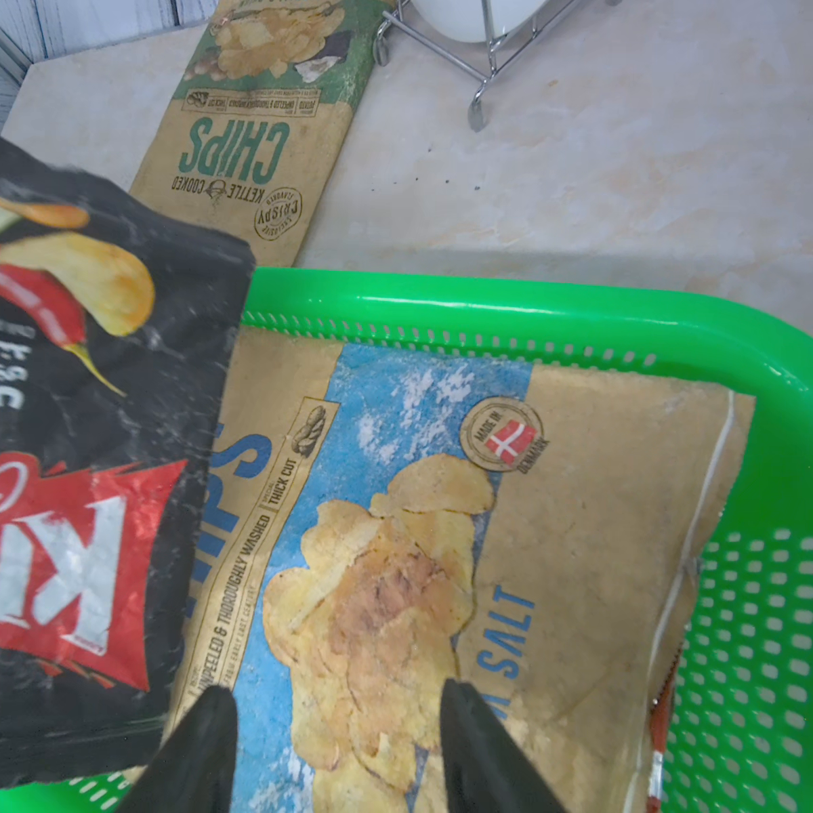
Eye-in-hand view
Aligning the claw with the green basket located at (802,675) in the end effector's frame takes 5.4 inches right and 1.3 inches down.
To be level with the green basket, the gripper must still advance 1.2 inches.
